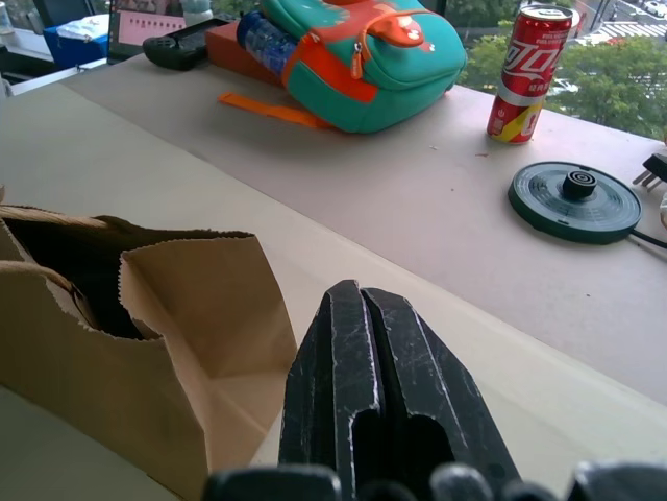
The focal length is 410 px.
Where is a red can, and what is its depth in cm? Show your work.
Position in the image: (543, 26)
Edges: (505, 64), (551, 80)
Size in the image = sqrt((551 - 505)**2 + (80 - 64)**2) = 49 px
True size ~ 5.2 cm
Depth = focal length * true size / size in the image = 410 * 5.2 / 49 = 43.5 cm
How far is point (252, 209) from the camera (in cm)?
40.8
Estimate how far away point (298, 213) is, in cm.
40.3
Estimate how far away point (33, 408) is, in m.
0.259
